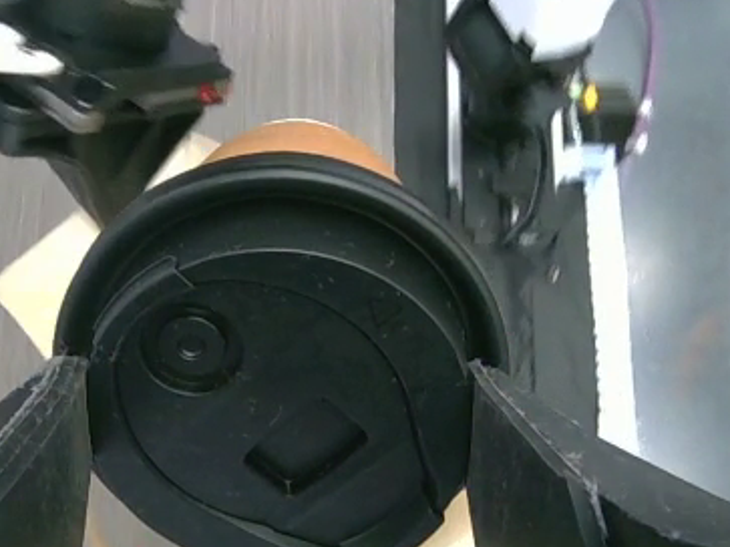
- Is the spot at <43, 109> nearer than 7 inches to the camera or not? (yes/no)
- No.
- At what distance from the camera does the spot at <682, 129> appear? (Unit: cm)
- ~64.2 centimeters.
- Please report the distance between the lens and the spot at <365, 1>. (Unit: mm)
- ~676 millimeters.
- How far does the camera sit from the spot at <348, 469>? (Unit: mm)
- ~149 millimeters.
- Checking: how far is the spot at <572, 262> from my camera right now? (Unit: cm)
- ~60.6 centimeters.
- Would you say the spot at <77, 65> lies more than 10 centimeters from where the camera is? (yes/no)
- Yes.
